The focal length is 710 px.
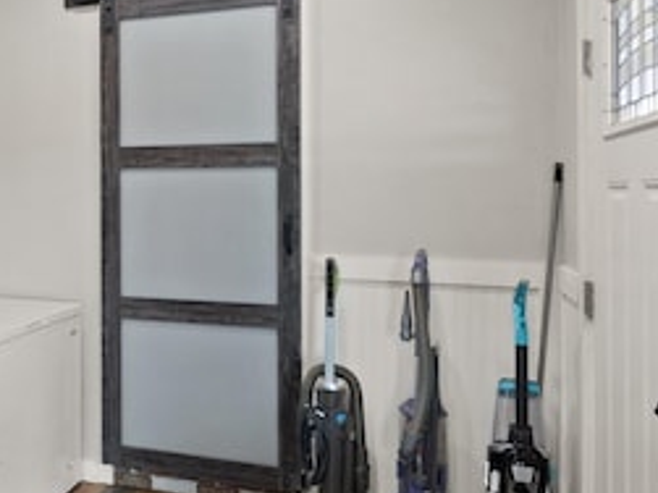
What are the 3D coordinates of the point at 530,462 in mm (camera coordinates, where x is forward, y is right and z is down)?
(2597, 605, 687)

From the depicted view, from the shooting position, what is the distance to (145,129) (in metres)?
2.96

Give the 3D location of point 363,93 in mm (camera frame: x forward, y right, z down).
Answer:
(2887, 111, -617)

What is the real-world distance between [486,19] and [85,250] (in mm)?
1897

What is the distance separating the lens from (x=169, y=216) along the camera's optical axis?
2.98 metres

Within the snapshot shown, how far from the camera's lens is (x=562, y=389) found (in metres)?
2.76

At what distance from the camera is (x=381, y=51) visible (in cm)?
286

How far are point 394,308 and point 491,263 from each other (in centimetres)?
39

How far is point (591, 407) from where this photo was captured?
239 centimetres

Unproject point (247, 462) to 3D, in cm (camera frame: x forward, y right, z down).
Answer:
(298, -36, 88)

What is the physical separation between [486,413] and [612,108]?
4.14 ft

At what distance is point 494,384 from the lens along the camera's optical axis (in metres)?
2.90

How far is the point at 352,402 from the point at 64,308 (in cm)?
124

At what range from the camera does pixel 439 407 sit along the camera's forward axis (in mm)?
2857

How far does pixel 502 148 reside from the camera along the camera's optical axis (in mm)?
2857

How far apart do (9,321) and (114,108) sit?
102cm

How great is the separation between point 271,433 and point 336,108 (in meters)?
1.34

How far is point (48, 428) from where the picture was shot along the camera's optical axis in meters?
2.77
